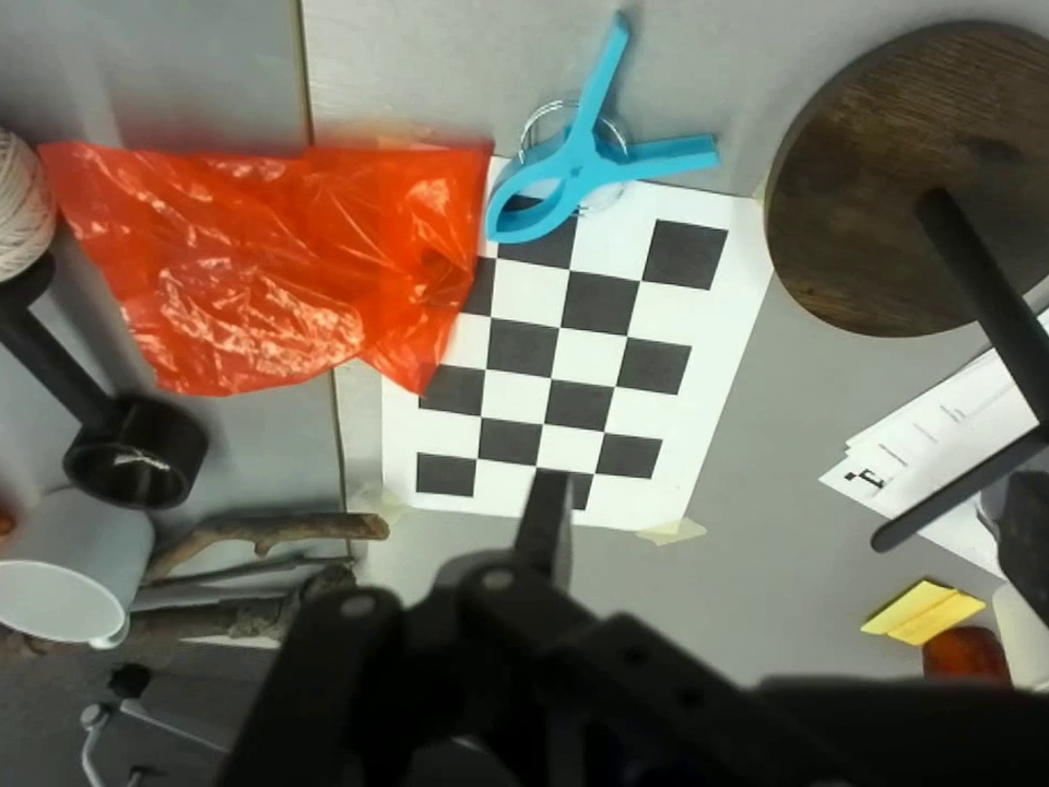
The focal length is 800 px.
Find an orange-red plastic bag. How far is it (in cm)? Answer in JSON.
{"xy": [287, 263], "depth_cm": 41.3}
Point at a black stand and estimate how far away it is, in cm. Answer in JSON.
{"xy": [137, 451], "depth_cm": 48.8}
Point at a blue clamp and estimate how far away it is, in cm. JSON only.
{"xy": [578, 160], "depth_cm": 38.1}
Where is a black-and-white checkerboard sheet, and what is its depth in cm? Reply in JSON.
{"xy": [578, 389], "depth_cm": 50.1}
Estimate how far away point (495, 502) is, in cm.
57.2
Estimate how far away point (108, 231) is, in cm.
40.2
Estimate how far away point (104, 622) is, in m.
0.55
